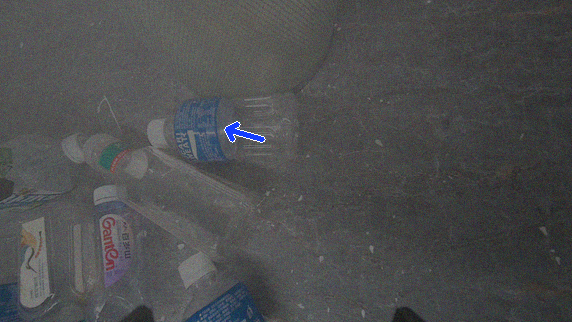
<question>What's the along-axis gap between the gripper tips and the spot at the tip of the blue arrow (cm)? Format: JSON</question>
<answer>{"result_cm": 16.9}</answer>
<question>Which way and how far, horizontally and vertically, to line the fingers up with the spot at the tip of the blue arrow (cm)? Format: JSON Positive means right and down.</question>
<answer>{"right_cm": -4.2, "down_cm": -1.8}</answer>
